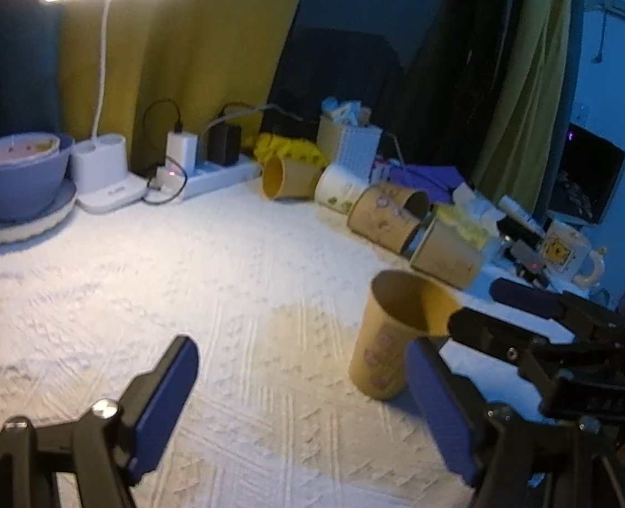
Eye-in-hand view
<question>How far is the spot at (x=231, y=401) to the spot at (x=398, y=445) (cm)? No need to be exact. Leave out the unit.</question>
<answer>12</answer>
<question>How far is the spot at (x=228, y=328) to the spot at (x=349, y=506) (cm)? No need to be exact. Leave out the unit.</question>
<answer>17</answer>
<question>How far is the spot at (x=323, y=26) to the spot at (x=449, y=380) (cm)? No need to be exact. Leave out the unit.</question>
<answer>81</answer>
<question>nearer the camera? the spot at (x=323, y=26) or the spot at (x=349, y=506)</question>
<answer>spot at (x=349, y=506)</answer>
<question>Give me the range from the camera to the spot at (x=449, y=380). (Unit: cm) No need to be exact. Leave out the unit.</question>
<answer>9</answer>
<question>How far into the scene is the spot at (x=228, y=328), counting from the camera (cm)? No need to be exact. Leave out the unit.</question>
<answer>28</answer>
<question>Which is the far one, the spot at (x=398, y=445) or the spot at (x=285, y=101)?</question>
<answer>spot at (x=285, y=101)</answer>
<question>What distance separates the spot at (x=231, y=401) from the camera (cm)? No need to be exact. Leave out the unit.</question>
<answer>22</answer>
